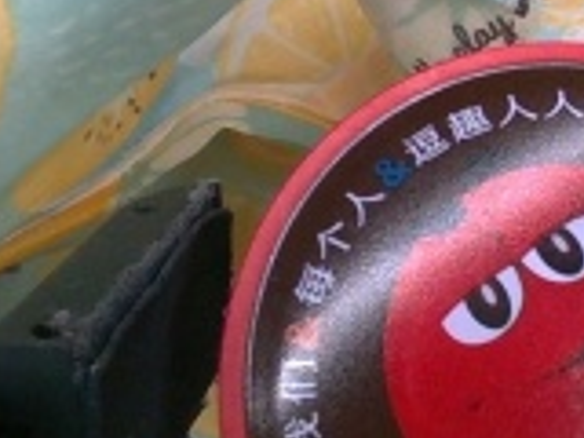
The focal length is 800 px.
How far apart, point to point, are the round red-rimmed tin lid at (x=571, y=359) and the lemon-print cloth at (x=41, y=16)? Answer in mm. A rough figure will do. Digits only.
62
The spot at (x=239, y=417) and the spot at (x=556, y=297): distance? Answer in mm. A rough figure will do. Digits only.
29
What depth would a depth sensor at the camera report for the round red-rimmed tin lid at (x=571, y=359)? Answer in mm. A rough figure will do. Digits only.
66
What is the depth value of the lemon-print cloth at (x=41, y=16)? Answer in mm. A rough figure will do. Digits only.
86
